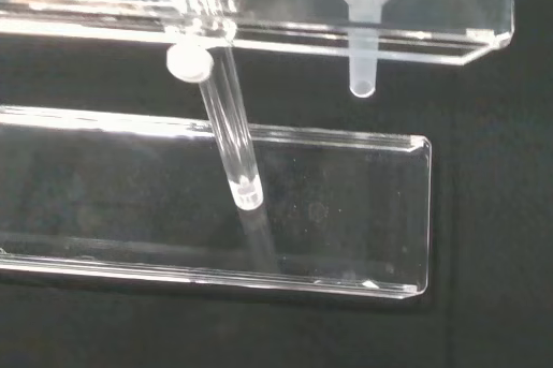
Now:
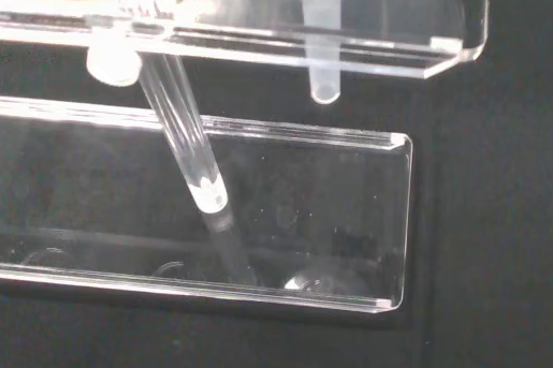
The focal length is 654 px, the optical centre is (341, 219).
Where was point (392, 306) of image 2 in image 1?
[418, 291]
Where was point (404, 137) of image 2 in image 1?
[423, 140]
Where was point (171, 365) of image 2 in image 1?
[215, 348]
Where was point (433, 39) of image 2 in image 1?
[467, 30]
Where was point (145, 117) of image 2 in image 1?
[184, 125]
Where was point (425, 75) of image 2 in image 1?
[462, 62]
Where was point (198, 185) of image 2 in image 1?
[237, 182]
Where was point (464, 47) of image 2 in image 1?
[496, 36]
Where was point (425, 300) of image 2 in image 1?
[448, 287]
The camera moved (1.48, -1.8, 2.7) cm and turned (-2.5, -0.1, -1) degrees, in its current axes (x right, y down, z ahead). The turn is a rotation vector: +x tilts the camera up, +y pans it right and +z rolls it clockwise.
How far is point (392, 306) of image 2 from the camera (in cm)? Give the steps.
In image 1: (418, 291)
Lens distortion: small
With the camera's turn undone = (418, 291) rotated by (2.5, 0.1, 1) degrees = (418, 264)
Shift in y = 264 - 306 = -42 px
Pixels from centre = 264 - 219 = 45 px
Depth = (focal length × move down - pixels from centre × move ahead) / shift = (654 × (-1.8) - 45 × 2.7) / (-42) = (-1177.2 - 121.5) / (-42) = -1298.7 / (-42) = 30.9 cm
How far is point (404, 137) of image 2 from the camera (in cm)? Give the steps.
In image 1: (423, 140)
Lens distortion: small
With the camera's turn undone = (423, 140) rotated by (2.5, 0.1, 1) degrees = (426, 112)
Shift in y = 112 - 137 = -25 px
Pixels from centre = 112 - 219 = -107 px
Depth = (focal length × move down - pixels from centre × move ahead) / shift = (654 × (-1.8) - (-107) × 2.7) / (-25) = (-1177.2 - (-288.9)) / (-25) = -888.3 / (-25) = 35.5 cm
